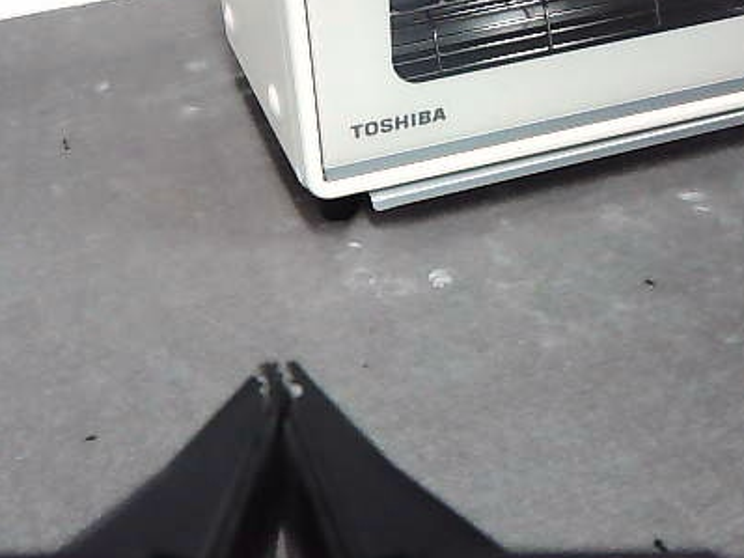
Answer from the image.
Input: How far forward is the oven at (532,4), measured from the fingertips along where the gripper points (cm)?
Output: Around 24cm to go.
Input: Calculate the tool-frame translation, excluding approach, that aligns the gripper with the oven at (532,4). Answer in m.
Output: Go 0.10m to the right and 0.03m up.
